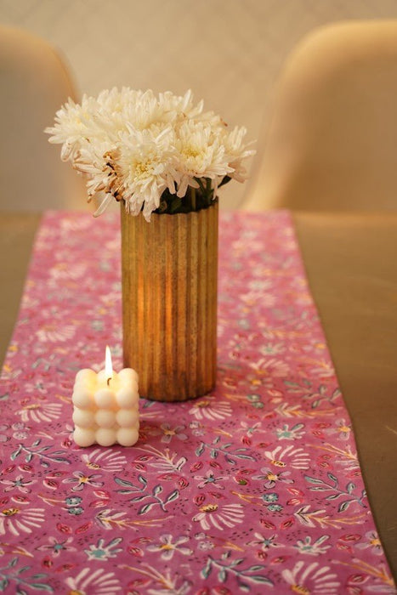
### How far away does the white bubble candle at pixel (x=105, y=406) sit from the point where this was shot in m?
1.23

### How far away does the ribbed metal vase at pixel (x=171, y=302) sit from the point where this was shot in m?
1.30

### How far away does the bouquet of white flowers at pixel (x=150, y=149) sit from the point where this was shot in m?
1.20

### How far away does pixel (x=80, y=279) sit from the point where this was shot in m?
1.63

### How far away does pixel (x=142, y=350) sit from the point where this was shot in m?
1.32

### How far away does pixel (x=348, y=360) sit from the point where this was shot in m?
1.43

